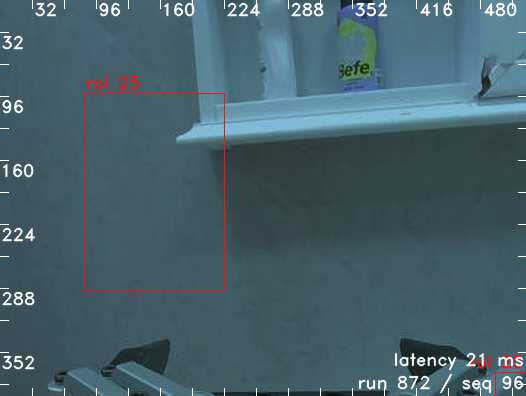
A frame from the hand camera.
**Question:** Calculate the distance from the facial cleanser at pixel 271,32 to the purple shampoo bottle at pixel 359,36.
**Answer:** 93 mm

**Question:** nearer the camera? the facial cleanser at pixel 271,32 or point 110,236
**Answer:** the facial cleanser at pixel 271,32

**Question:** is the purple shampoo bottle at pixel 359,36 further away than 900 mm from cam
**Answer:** no

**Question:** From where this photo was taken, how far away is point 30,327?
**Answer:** 677 mm

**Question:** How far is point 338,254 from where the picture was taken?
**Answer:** 614 mm

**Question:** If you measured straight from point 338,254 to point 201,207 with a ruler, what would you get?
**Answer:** 183 mm

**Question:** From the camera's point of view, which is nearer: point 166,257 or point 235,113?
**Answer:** point 235,113

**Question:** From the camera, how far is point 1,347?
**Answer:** 684 mm

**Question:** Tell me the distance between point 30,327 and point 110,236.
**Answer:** 181 mm

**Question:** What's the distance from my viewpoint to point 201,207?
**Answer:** 635 mm

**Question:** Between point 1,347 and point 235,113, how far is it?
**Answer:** 485 mm

